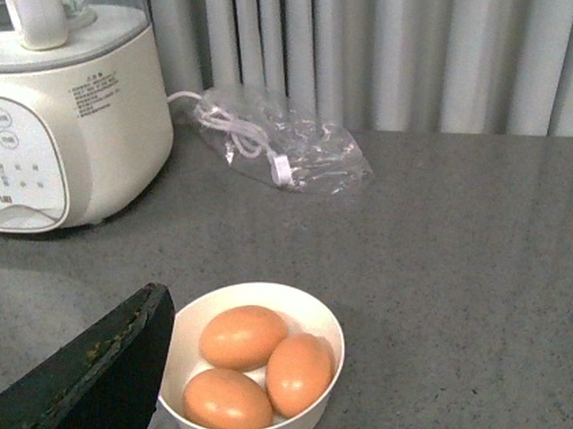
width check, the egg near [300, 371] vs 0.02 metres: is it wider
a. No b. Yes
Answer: b.
